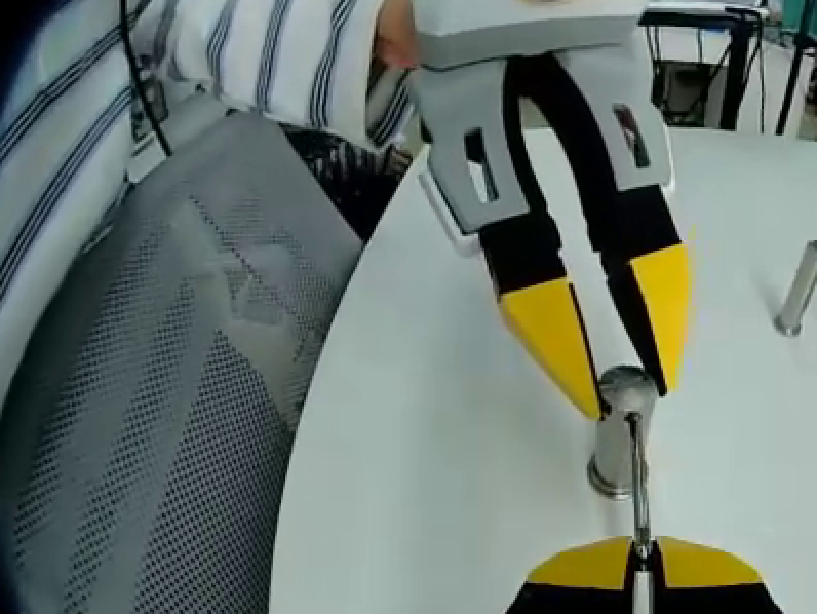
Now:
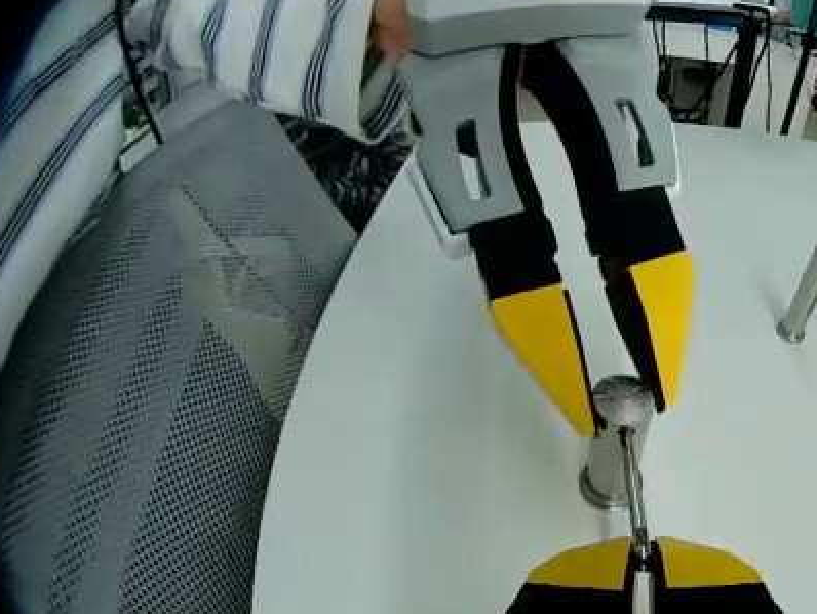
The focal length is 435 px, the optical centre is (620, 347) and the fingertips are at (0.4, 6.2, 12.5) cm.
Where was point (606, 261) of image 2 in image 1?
[607, 257]
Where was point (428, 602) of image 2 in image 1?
[437, 600]
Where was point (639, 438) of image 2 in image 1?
[644, 424]
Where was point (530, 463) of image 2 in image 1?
[537, 454]
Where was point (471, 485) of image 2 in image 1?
[481, 477]
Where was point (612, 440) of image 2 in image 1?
[618, 426]
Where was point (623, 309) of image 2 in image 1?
[624, 301]
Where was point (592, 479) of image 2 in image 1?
[599, 467]
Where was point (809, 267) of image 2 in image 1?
[803, 263]
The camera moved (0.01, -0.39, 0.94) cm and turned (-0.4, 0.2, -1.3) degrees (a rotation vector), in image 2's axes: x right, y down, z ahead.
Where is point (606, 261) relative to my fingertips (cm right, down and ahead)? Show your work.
Match in image 1: (607, 257)
Lens distortion: small
Without the rotation = (607, 257) rotated by (0.4, -0.2, 1.3) degrees = (608, 254)
Parallax in y = 254 - 261 = -7 px, too small to triangulate
Depth by eye: about 13.4 cm
Right of the camera = (x - centre x) * depth / focal length = (606 - 620) * 13.4 / 435 = -0.4 cm
Down from the camera = (y - centre y) * depth / focal length = (261 - 347) * 13.4 / 435 = -2.6 cm
From the fingertips = (right, down, depth) - fingertips = (-0.4, -2.6, 13.4) - (0.4, 6.2, 12.5) = (-0.8, -8.8, 0.9) cm
Would closing now pinch that exact spot? no
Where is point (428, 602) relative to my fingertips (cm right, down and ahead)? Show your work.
Match in image 1: (437, 600)
Lens distortion: too large to triangulate
Depth by eye: about 13.4 cm
Right of the camera: about -7.4 cm
Down from the camera: about 9.8 cm
From the fingertips = (right, down, depth) - fingertips = (-7.4, 9.8, 13.4) - (0.4, 6.2, 12.5) = (-7.8, 3.6, 0.9) cm
Would closing now pinch that exact spot? no
